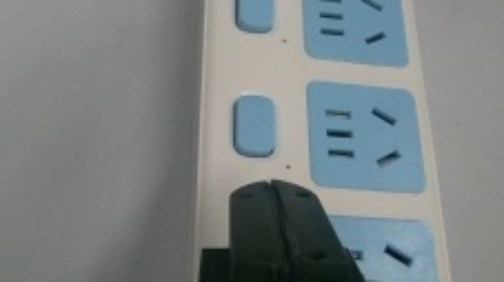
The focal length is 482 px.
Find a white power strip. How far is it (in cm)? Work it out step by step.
Location: (221, 70)
Edge pixels: (200, 129), (429, 129)
Span in pixels = 429 - 200 = 229 px
Actual span: about 6.9 cm
Distance = focal length * actual span / span in pixels = 482 * 6.9 / 229 = 14.5 cm
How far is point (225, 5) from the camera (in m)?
0.15
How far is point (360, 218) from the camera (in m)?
0.13
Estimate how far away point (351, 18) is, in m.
0.15
